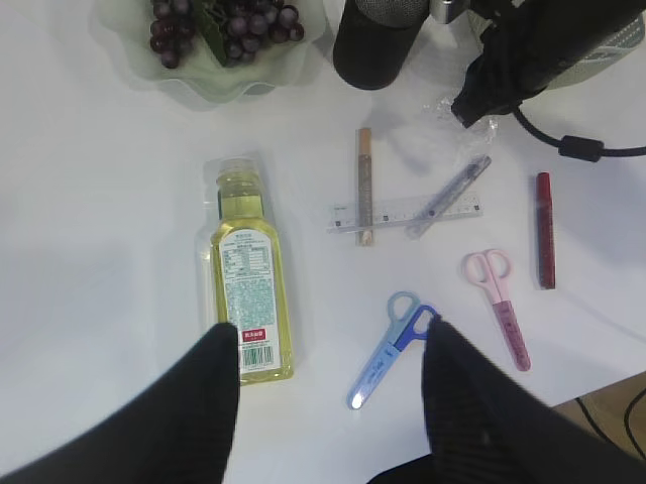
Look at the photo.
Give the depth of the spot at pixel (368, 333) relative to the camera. About 47.6 centimeters
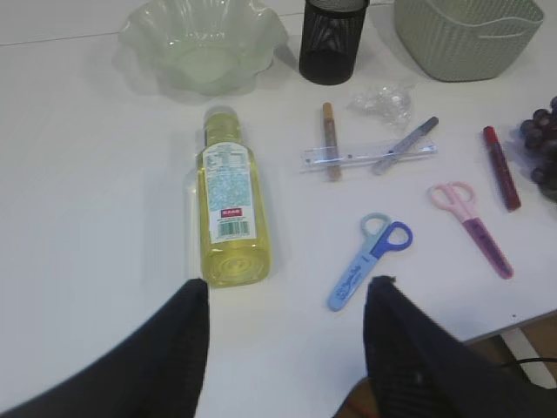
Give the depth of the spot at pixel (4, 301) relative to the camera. About 37.3 centimeters
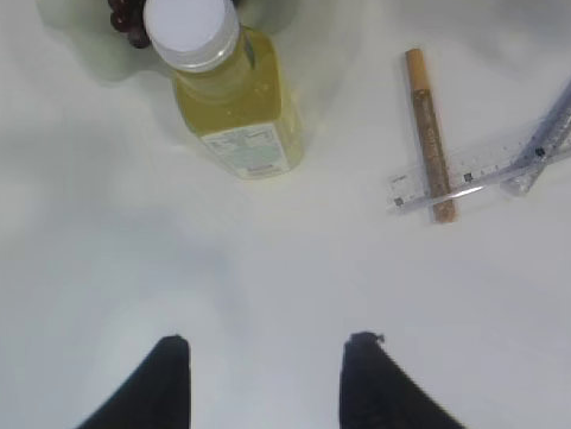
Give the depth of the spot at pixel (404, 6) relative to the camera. About 45.3 centimeters
